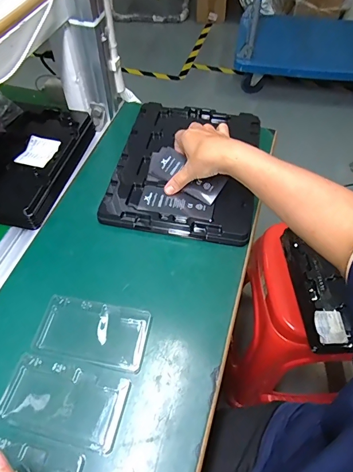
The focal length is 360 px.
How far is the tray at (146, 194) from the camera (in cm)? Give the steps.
Edge pixels: (106, 190), (254, 215)
Actual size ≈ 24.3 cm
Size in the image = sqrt((254 - 106)^2 + (215 - 190)^2) = 150 px
Depth = focal length * actual size / size in the image = 360 * 24.3 / 150 = 58.3 cm
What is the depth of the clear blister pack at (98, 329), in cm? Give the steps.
Edge pixels: (41, 321), (145, 344)
Actual size ≈ 12.8 cm
Size in the image = sqrt((145 - 41)^2 + (344 - 321)^2) = 107 px
Depth = focal length * actual size / size in the image = 360 * 12.8 / 107 = 43.1 cm
